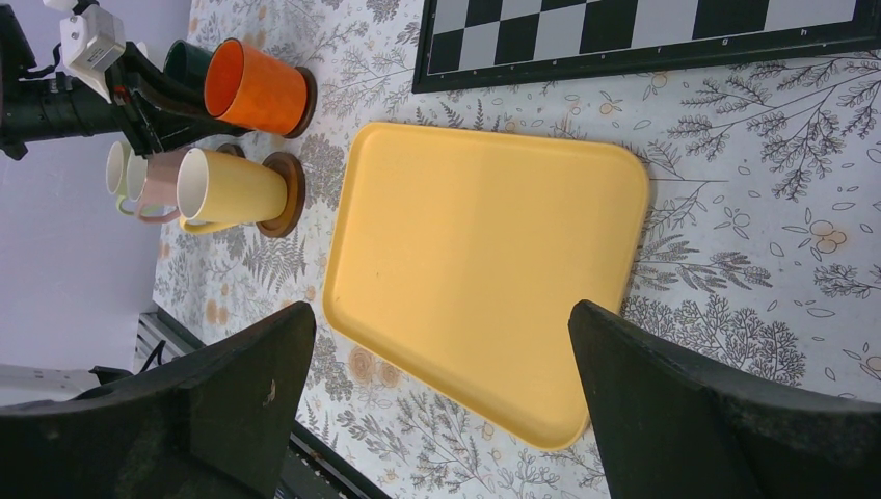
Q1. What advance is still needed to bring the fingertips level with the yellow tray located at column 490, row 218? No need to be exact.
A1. 18 centimetres

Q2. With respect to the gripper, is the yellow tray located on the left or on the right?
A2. right

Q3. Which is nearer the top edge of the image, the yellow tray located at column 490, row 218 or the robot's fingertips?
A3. the yellow tray located at column 490, row 218

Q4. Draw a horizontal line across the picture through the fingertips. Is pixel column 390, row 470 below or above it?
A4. below

